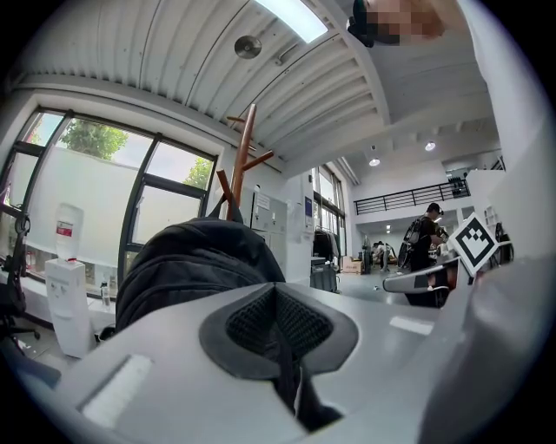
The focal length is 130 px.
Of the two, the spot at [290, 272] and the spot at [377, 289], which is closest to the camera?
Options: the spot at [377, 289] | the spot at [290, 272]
the spot at [290, 272]

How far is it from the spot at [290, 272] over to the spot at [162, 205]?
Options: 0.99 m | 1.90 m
1.90 m

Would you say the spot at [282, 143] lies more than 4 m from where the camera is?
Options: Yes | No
No

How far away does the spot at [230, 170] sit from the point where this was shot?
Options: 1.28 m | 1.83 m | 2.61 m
1.83 m

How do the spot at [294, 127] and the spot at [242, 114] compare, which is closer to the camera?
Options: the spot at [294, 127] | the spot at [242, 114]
the spot at [242, 114]

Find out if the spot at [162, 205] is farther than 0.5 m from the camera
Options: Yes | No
Yes

